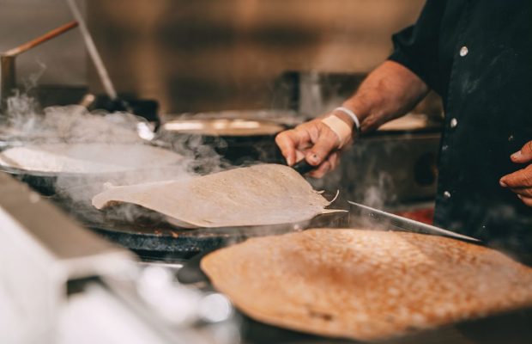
Looking at this photo, what's the depth of point (464, 199)? (Unit: cm)
~133.1 cm
Looking at this photo, what's the depth of the thin crepe on griddle located at (226, 197)? (Unit: cm)
~104.2 cm
Looking at this photo, what's the depth of the crepe griddle located at (168, 234)? (Unit: cm)
~91.8 cm
